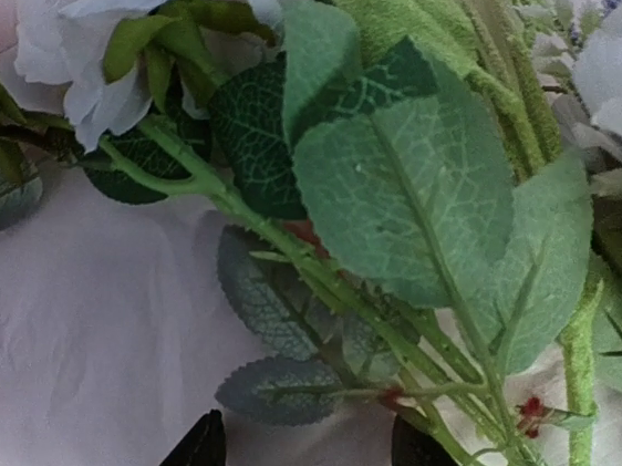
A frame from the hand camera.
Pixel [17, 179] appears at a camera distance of 9.2 centimetres.
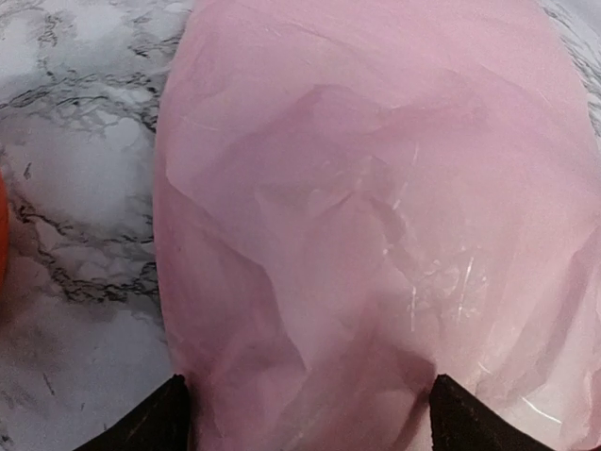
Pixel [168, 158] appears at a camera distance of 11.7 centimetres.
